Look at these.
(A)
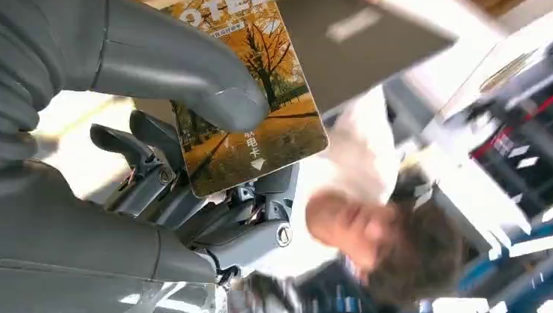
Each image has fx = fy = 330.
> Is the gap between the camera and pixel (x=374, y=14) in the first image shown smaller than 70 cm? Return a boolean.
True
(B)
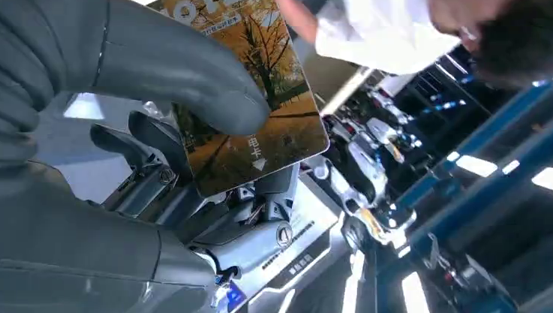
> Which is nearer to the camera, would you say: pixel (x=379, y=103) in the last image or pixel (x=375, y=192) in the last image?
Pixel (x=375, y=192) in the last image
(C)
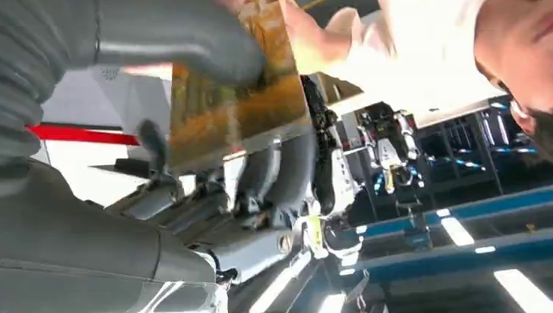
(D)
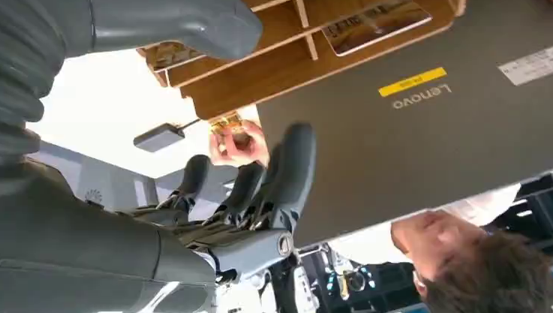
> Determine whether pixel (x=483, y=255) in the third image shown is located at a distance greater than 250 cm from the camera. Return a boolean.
True
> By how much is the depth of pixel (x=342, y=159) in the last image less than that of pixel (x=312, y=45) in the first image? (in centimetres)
5.9 cm
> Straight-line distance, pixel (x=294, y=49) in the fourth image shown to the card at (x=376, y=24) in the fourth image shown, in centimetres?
6.3 cm
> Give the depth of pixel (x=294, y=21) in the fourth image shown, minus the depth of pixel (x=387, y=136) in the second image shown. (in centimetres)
-386.9 cm
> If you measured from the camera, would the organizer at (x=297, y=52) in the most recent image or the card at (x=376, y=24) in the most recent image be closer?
The card
